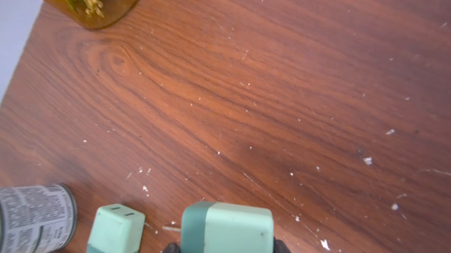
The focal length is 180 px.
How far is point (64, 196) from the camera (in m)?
0.205
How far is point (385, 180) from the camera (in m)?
0.133
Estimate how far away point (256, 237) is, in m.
0.086
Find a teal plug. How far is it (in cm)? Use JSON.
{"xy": [119, 222], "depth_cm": 16.2}
